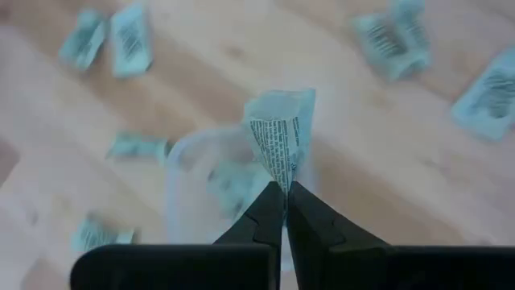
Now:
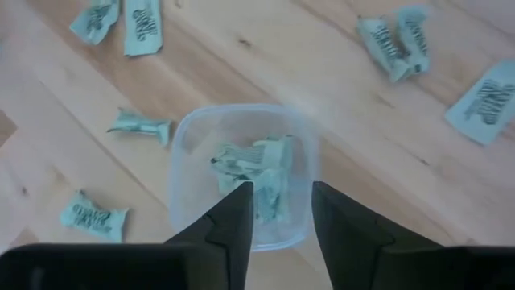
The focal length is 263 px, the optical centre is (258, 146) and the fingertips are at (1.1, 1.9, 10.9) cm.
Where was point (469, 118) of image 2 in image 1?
[475, 112]
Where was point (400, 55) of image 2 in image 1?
[397, 51]
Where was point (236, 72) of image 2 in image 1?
[228, 83]
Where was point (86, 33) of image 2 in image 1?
[76, 58]
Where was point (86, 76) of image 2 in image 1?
[81, 101]
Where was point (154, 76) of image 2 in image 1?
[146, 94]
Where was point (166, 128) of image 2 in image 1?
[162, 147]
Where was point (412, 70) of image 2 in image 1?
[411, 66]
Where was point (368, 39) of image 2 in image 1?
[361, 39]
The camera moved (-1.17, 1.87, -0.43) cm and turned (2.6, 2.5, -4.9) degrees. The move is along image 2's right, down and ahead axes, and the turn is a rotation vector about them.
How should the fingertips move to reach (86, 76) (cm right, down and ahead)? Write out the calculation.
In image 1: (81, 101)
Lens distortion: small
With the camera's turn undone = (81, 101) rotated by (-2.6, -2.5, 4.9) degrees = (70, 96)
Shift in y = 96 − 76 = 20 px
Pixels from centre = 96 − 146 = -50 px
Depth = (focal length × move down − pixels from centre × move ahead) / shift = (263 × 1.87 − (-50) × (-0.43)) / 20 = (491.81 − 21.5) / 20 = 470.31 / 20 = 23.5 cm
Right of the camera ≈ -15.6 cm
Down from the camera ≈ -6.4 cm
Offset = (right, down, depth) − fingertips = (-15.6, -6.4, 23.5) − (1.1, 1.9, 10.9) = (-16.7, -8.3, 12.6) cm
Between the fingers? no
